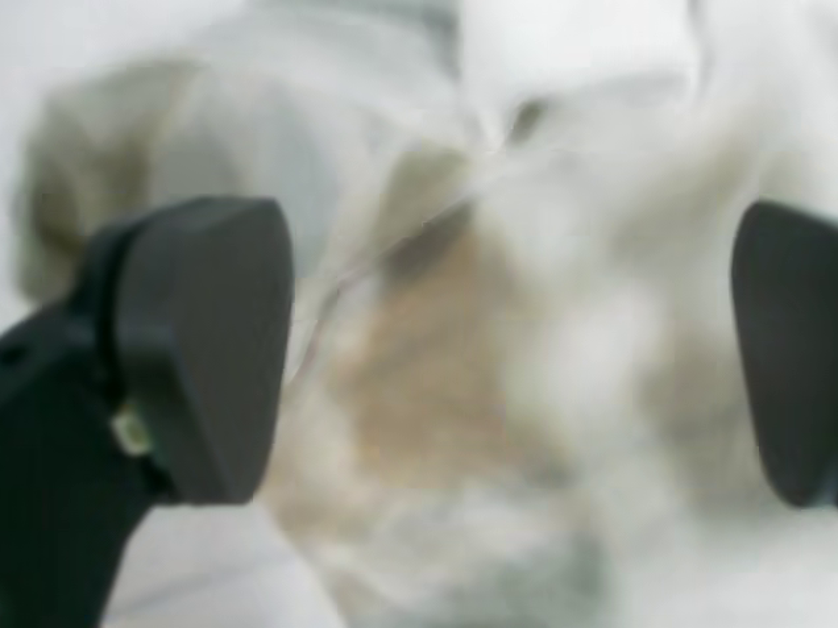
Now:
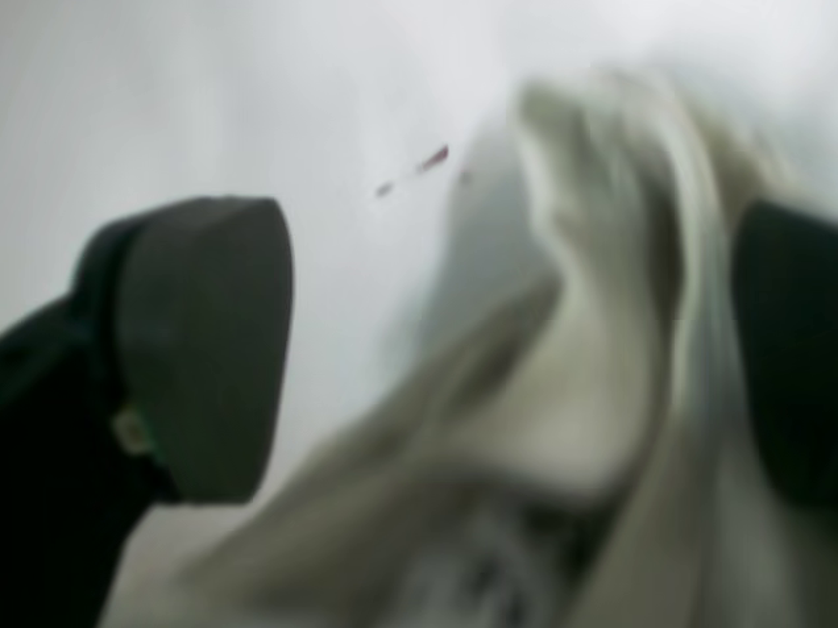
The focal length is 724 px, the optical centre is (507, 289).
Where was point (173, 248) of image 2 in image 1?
on the gripper
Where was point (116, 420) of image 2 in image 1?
on the gripper
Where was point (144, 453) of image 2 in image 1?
on the gripper
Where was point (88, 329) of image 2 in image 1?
on the gripper
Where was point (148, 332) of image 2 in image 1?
on the gripper
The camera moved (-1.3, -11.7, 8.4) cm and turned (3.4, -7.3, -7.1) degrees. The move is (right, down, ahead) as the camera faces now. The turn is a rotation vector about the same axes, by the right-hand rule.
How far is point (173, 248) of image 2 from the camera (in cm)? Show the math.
In image 1: it moves with the camera, so can't triangulate
Depth ~ 7.8 cm
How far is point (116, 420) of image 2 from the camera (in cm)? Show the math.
In image 1: it moves with the camera, so can't triangulate
Depth ~ 7.3 cm
